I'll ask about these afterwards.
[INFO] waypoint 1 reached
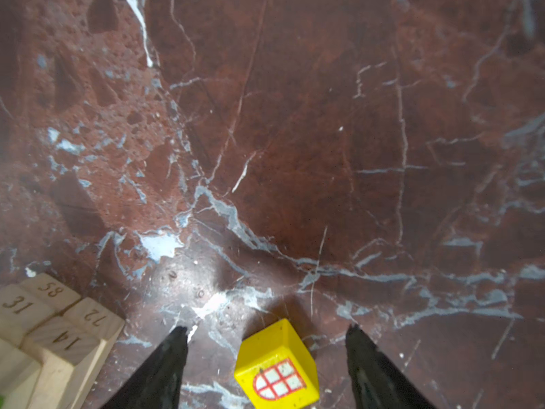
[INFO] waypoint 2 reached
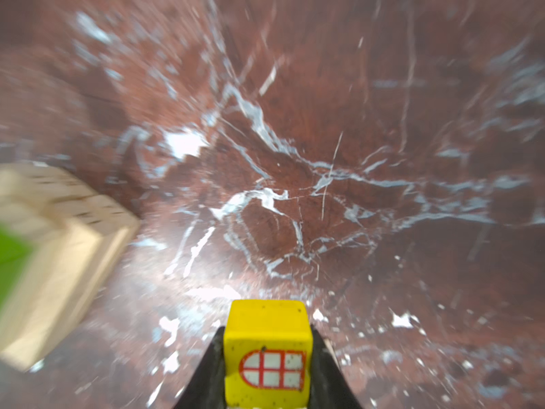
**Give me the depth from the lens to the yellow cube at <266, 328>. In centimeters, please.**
Roughly 7.8 cm.

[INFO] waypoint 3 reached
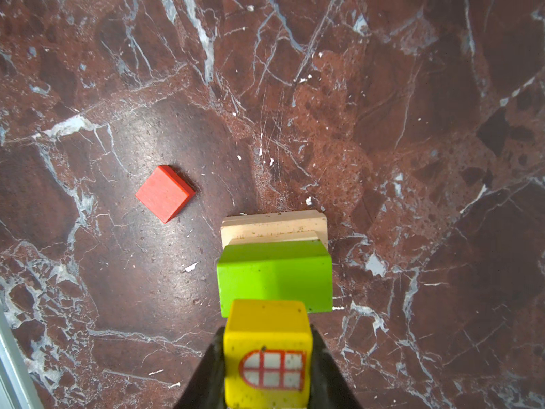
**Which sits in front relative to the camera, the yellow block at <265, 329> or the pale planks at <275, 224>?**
The yellow block.

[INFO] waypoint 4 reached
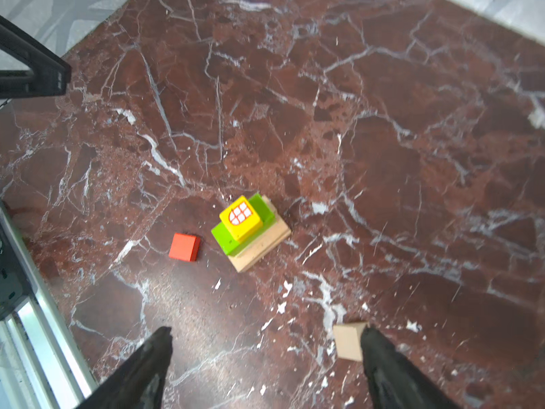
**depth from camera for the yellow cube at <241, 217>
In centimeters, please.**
Roughly 21.1 cm.

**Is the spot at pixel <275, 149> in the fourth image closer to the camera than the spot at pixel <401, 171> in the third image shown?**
No.

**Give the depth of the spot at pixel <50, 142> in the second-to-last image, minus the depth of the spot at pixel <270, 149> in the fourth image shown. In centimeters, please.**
-15.5 cm.

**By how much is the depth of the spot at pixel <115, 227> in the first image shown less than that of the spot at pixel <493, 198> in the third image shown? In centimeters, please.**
7.8 cm.

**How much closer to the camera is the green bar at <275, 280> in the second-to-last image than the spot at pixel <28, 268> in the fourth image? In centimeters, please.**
19.8 cm.

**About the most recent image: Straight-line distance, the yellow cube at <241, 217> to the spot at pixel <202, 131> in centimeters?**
Roughly 20.0 cm.

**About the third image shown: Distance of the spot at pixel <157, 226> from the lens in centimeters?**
Roughly 19.0 cm.

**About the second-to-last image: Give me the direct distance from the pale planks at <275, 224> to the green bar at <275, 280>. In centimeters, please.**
Roughly 4.8 cm.

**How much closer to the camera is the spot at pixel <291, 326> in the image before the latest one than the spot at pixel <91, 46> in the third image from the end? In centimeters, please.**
3.2 cm.

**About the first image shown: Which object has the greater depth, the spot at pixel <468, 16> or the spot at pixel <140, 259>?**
The spot at pixel <140, 259>.

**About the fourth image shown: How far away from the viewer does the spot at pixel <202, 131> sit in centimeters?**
Roughly 35.2 cm.

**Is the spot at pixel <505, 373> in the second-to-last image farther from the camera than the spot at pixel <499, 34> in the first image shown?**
Yes.

